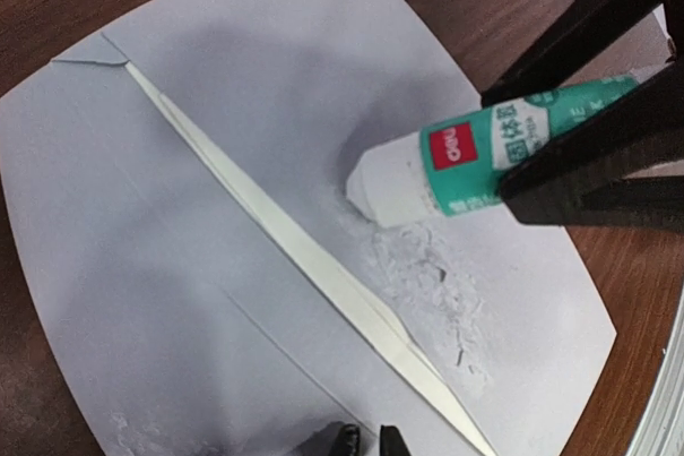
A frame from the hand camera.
If you sort the envelope and the thin brighter white strip by x ascending, which is at index 0, the thin brighter white strip or the envelope?
Answer:
the envelope
If the goal is to get the envelope farther from the photo's vertical midline, should I tap its left or right side?
Answer:
right
